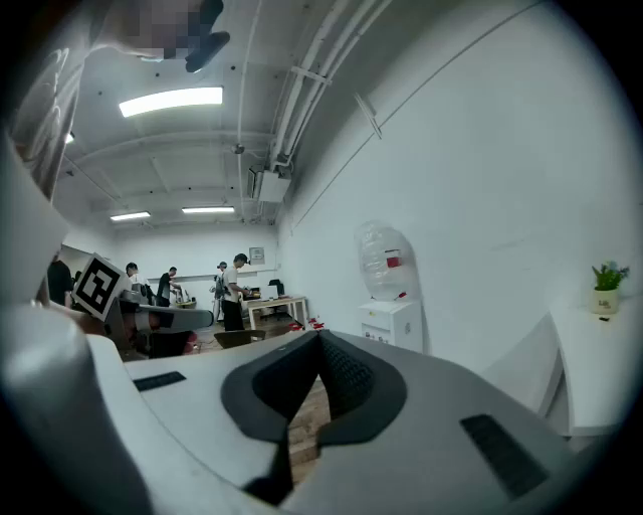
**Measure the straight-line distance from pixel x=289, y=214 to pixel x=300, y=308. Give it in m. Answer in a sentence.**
A straight line from pixel x=289, y=214 to pixel x=300, y=308 would be 2.081 m long.

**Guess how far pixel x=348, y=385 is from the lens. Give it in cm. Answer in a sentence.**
Seen from the camera, pixel x=348, y=385 lies at a depth of 7.0 cm.

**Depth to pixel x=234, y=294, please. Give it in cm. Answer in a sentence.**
Seen from the camera, pixel x=234, y=294 lies at a depth of 241.6 cm.

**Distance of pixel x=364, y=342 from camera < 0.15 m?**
yes

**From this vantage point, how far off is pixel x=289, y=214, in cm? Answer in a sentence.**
In camera coordinates, pixel x=289, y=214 has a depth of 337.1 cm.

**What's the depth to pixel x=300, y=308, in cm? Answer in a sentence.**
From where the picture was taken, pixel x=300, y=308 is about 302.7 cm away.

